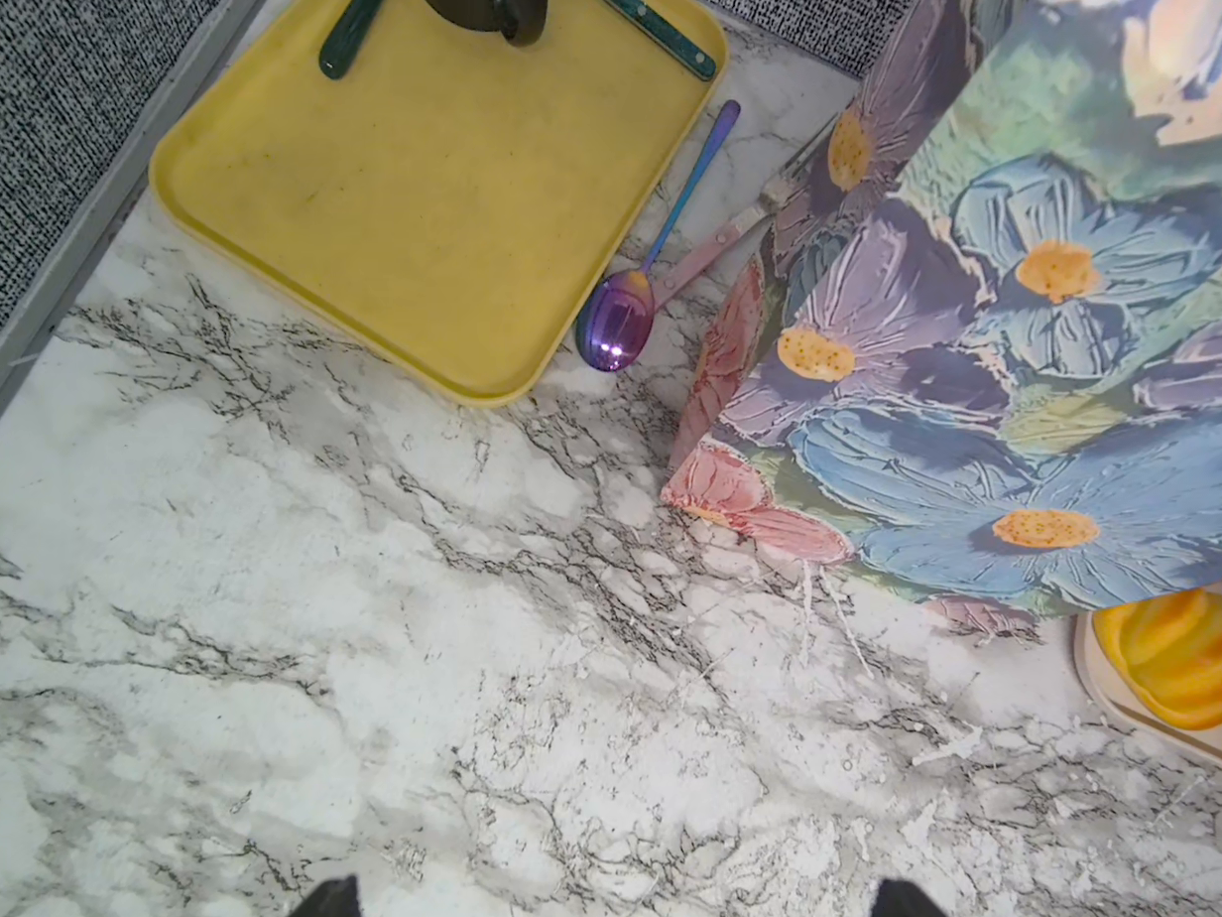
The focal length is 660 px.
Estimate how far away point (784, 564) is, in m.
0.36
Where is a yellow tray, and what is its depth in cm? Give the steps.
Pixel: (436, 185)
Endpoints: (268, 28), (614, 252)
Size in pixels = √((614 - 268)² + (252 - 28)²) = 412 px
Actual size ≈ 21.9 cm
Distance = focal length · actual size / size in pixels = 660 · 21.9 / 412 = 35.1 cm
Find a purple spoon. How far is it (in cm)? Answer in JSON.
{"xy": [616, 315], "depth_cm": 36.3}
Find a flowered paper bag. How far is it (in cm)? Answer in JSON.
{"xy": [1127, 342], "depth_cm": 17.8}
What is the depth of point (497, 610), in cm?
32.9
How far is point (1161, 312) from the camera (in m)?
0.17
